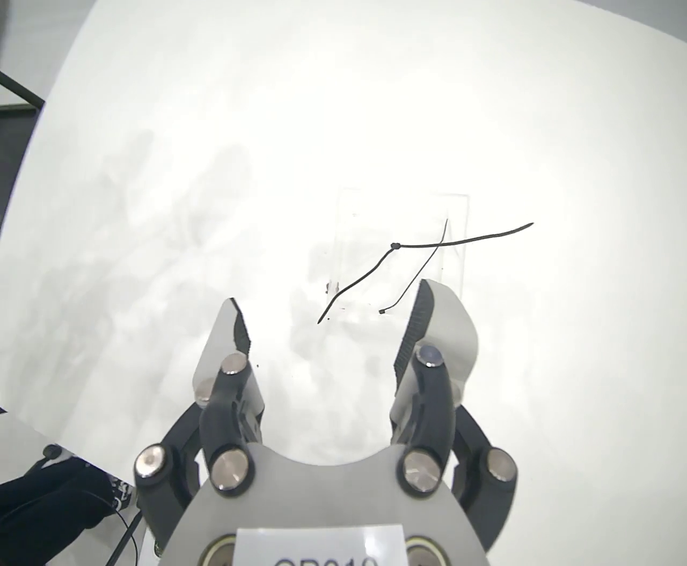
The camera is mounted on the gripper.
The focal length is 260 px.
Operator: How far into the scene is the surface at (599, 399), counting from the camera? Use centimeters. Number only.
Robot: 19.1
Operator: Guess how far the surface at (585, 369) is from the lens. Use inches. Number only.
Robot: 7.7
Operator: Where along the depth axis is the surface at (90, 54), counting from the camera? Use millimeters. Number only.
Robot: 294
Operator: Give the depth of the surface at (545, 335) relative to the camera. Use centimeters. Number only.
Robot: 20.2
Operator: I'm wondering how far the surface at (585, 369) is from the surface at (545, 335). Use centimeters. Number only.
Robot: 4.3
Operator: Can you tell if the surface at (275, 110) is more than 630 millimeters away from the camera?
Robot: No
